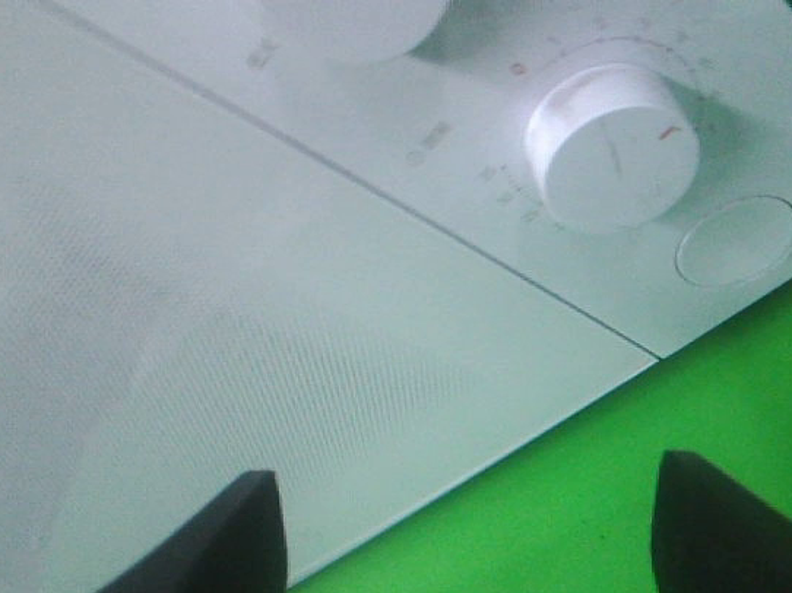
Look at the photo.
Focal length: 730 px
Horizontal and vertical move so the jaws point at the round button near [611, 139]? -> 3.5 cm to the right, then 5.4 cm up.
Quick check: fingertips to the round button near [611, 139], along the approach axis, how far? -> About 5.6 cm.
